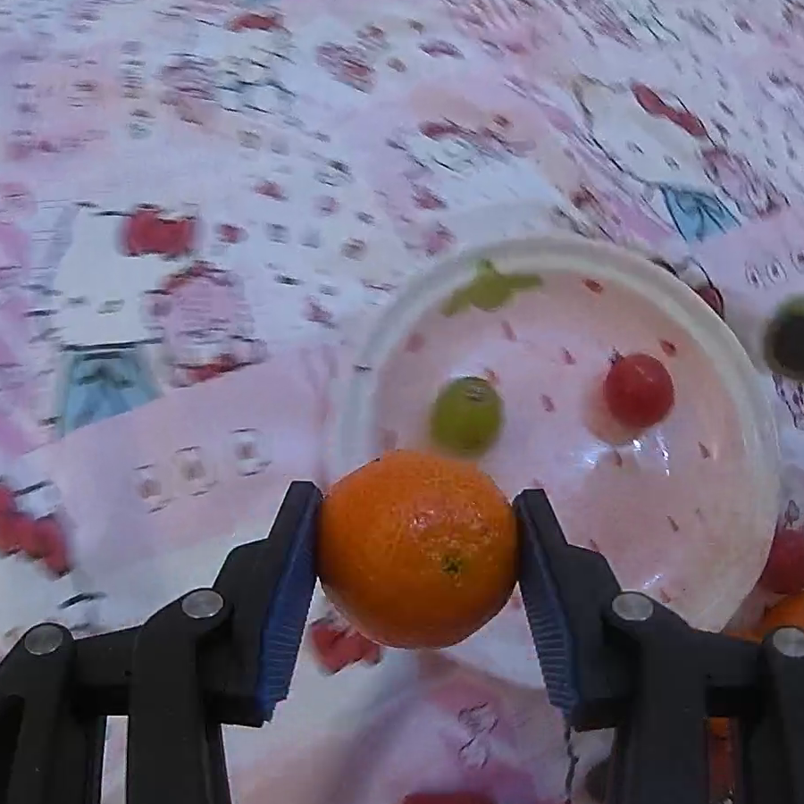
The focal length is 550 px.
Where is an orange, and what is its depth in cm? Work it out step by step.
Pixel: (414, 531)
Edge pixels: (319, 547), (515, 551)
Apparent size = sqrt((515 - 319)**2 + (551 - 547)**2) = 196 px
Real size ~ 3.8 cm
Depth = focal length * real size / apparent size = 550 * 3.8 / 196 = 10.7 cm
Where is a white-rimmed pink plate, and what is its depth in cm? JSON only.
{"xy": [677, 504], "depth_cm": 22.4}
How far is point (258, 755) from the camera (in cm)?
15.3
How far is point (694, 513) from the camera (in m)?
0.220
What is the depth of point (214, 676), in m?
0.065
